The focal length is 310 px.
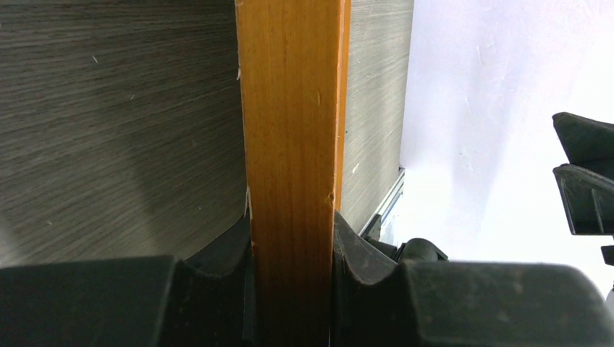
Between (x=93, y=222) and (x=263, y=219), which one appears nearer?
(x=263, y=219)

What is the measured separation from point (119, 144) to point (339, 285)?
15.6 cm

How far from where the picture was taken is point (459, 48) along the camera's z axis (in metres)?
0.651

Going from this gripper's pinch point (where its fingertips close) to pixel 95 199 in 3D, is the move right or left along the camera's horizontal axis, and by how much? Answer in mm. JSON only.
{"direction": "left", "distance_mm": 114}

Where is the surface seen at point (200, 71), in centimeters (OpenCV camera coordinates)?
(-7.3, -7.1, 21.5)

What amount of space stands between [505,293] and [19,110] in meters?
0.185

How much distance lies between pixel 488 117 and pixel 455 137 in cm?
8.1

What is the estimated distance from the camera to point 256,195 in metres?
0.076

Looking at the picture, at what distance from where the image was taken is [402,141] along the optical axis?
81.2cm

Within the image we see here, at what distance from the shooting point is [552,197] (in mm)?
688

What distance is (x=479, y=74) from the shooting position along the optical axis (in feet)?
2.148

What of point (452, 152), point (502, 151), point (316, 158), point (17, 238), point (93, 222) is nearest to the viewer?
point (316, 158)

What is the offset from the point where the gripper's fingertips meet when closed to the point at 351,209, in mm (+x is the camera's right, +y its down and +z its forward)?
(80, 42, 392)

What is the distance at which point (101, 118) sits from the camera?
0.166m

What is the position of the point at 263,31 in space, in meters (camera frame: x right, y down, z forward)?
(-0.009, -0.028, 0.061)

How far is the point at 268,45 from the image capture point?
6.2 cm

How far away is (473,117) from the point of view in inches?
27.51

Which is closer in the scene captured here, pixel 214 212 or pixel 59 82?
pixel 59 82

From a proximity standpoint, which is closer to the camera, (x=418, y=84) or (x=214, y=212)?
(x=214, y=212)

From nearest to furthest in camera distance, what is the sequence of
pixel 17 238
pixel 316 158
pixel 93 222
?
1. pixel 316 158
2. pixel 17 238
3. pixel 93 222

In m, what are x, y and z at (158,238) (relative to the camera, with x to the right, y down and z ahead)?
(-0.101, 0.044, 0.211)

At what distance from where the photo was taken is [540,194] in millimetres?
698

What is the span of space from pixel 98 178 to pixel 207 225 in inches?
3.71

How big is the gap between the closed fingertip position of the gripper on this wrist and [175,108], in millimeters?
116

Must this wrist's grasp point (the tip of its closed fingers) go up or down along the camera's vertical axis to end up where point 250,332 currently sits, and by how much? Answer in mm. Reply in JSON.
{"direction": "down", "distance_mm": 25}

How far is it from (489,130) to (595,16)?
0.251m

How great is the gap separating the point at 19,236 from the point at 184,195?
0.093 m
